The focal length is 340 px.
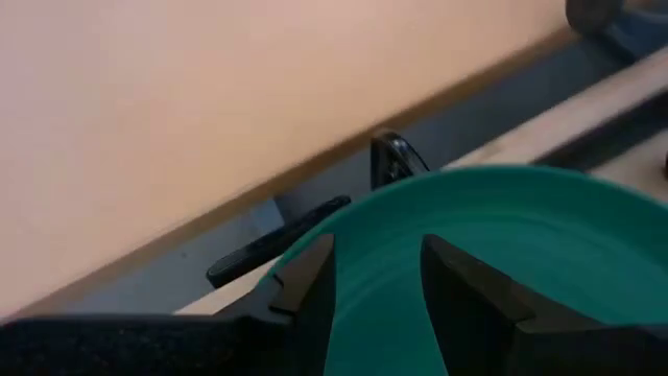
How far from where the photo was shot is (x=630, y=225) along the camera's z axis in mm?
149

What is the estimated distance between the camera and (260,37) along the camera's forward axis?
256mm

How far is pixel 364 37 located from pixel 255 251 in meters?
0.167

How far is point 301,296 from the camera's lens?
6.5 centimetres

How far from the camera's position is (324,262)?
0.083 m

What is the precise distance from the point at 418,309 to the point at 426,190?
0.058 metres

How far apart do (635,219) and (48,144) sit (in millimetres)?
363

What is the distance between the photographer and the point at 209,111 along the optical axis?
0.780ft

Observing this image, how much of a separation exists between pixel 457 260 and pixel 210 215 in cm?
16.9

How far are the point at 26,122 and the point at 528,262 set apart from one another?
0.357 meters

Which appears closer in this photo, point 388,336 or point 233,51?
point 388,336

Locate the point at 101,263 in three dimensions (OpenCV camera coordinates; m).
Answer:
(-0.147, 0.045, 0.209)

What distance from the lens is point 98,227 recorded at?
0.219 m

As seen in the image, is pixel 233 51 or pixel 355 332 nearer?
pixel 355 332

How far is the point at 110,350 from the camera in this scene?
0.037 meters

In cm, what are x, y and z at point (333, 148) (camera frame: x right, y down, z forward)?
(-0.2, -2.8, 22.0)

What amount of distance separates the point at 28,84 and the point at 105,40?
0.230 ft

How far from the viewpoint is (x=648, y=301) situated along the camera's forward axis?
15.0cm

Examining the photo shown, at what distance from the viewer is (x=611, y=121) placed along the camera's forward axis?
196 millimetres

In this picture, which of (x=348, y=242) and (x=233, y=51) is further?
(x=233, y=51)

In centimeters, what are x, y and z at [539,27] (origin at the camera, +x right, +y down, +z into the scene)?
(13.8, -11.2, 22.9)
